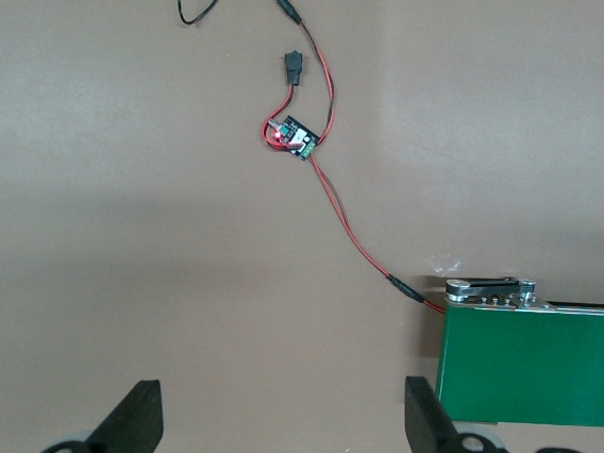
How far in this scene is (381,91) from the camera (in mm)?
516

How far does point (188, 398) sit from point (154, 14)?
50.9 centimetres

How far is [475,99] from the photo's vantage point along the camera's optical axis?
51.5cm

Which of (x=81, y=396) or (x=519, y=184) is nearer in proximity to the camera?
(x=519, y=184)

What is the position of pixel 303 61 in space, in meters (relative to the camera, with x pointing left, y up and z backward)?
(-0.002, 0.204, -0.511)

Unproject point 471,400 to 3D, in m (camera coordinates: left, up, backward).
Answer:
(-0.212, -0.218, -0.505)

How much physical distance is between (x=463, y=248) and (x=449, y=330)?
4.56 inches

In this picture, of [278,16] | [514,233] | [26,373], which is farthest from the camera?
[26,373]

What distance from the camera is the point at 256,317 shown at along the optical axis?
564 millimetres

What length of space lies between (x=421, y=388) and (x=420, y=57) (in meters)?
0.470

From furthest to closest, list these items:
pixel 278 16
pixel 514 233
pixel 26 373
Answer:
pixel 26 373, pixel 514 233, pixel 278 16

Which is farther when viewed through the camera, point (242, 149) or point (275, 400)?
point (275, 400)

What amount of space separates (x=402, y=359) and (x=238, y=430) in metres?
0.257

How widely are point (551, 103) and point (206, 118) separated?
1.436 ft

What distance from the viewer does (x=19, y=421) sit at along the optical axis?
0.590 m

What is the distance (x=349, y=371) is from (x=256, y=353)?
13.2 cm

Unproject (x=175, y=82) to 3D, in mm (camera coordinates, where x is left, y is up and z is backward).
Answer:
(157, 179, -517)

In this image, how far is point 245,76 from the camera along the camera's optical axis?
1.689 feet

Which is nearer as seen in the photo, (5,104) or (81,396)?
(5,104)

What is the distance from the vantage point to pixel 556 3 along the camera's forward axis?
1.628 feet

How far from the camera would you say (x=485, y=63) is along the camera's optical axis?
508mm

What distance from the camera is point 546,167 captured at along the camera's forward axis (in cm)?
52.8

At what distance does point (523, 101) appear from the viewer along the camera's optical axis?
515 mm
